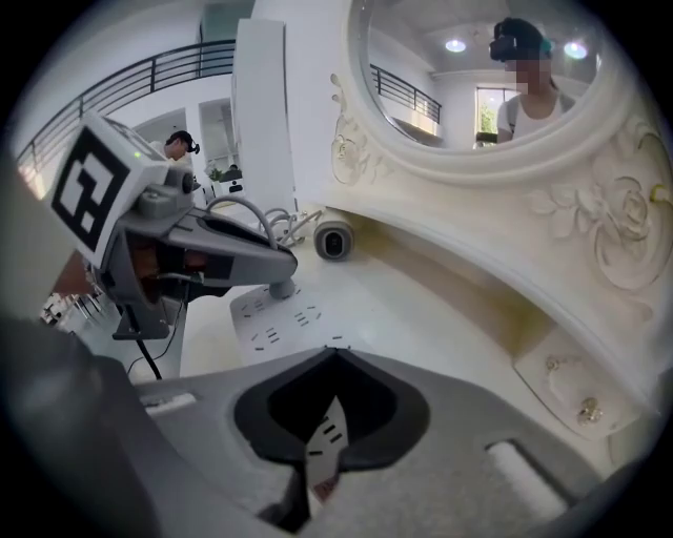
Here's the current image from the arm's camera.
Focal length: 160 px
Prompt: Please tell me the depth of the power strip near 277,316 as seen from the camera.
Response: 14.0 centimeters

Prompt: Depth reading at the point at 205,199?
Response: 159.6 centimeters

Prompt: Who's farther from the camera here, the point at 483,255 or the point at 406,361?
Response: The point at 406,361

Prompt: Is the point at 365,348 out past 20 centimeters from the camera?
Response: No

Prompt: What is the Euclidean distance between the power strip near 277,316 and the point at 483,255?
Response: 19.2 centimeters

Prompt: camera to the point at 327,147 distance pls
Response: 42.6 centimeters

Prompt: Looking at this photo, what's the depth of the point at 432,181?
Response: 21.7 centimeters

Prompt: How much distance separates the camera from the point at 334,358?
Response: 9.8 centimeters

